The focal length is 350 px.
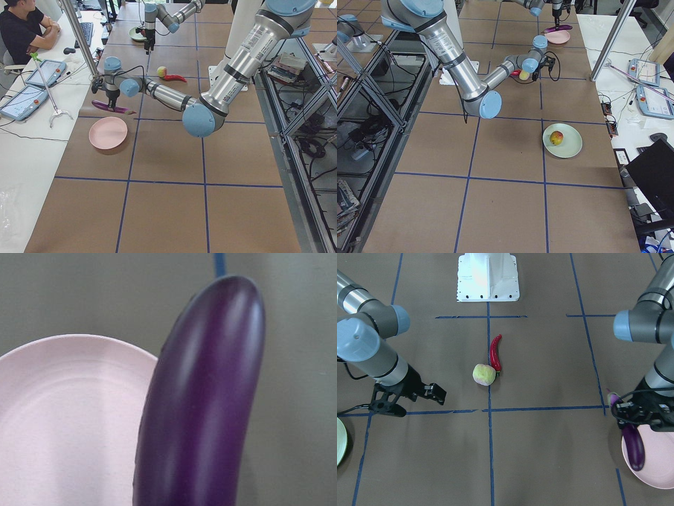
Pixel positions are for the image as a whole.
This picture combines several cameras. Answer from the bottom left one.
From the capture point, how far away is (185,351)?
120 millimetres

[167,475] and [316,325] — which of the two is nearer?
[167,475]

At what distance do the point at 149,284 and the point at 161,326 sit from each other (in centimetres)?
4.7

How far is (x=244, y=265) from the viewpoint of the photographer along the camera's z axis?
1.156ft

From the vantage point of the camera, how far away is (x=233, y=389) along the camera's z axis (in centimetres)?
11.8

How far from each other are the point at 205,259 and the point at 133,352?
0.126 m

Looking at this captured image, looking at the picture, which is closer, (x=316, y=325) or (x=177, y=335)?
(x=177, y=335)

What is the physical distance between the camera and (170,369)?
0.398 ft

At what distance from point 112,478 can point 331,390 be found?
212 mm

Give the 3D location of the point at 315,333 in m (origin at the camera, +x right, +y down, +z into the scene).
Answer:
(0.140, -0.044, 0.335)

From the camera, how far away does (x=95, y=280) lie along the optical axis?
0.347m

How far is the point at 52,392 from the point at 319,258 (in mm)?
295

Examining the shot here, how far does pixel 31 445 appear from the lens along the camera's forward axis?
299mm

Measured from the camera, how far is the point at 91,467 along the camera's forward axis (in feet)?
0.965

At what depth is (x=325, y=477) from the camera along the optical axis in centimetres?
30.2

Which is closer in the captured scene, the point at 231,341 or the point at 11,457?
the point at 231,341

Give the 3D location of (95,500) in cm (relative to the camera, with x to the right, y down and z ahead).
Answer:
(-6.1, 10.2, 28.7)

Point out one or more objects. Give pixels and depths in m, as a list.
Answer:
- eggplant [202, 427]: 0.114 m
